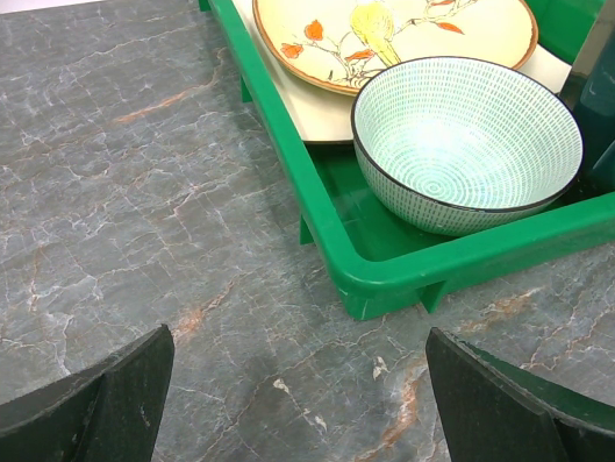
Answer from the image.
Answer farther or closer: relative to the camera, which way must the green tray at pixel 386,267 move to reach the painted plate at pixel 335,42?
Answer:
farther
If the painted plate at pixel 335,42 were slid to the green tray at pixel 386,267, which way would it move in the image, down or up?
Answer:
down
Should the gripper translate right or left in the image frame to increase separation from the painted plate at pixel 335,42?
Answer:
left
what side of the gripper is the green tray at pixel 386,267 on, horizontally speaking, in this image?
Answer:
right
